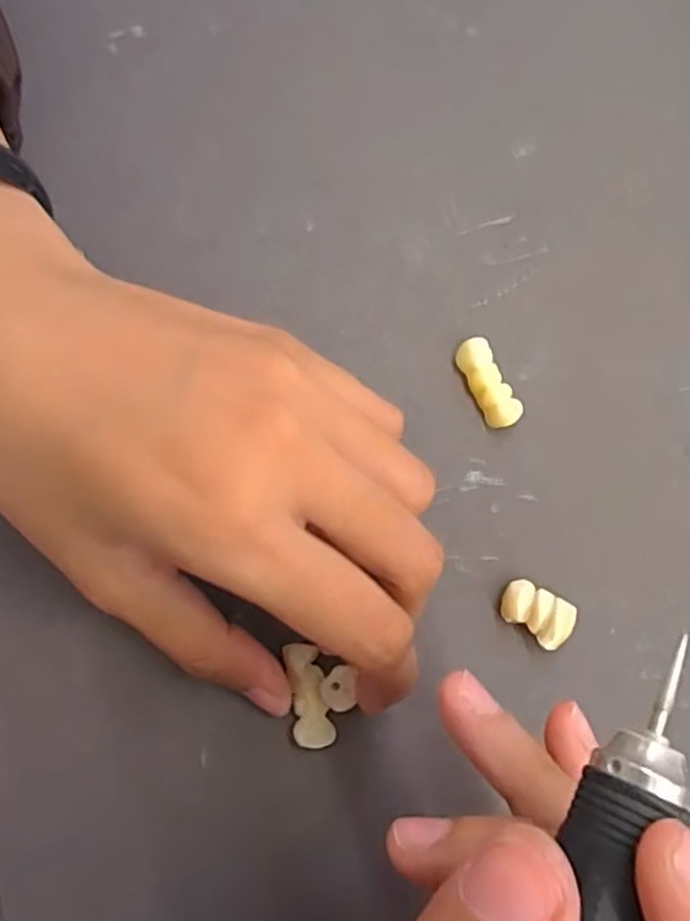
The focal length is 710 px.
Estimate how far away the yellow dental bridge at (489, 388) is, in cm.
21.3
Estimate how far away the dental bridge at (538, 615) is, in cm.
19.8
